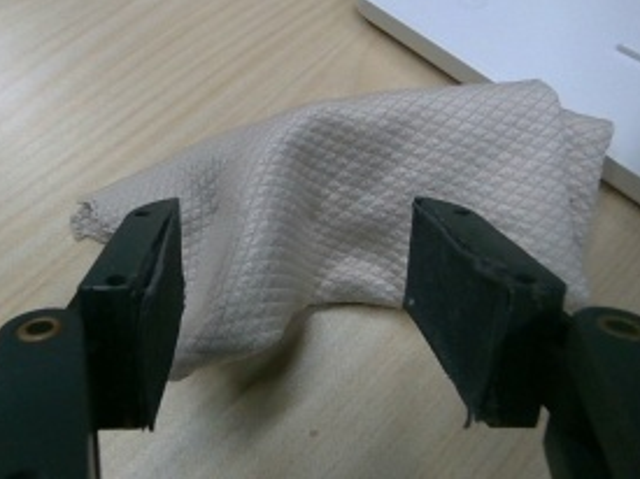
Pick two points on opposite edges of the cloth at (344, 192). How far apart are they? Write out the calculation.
Real size ≈ 5.6 cm
Endpoints: (328, 100), (365, 304)
Apparent size = √((365 − 328)² + (304 − 100)²) = 207 px
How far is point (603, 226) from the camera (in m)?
0.145
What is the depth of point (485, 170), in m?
0.126
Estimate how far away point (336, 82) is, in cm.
18.9
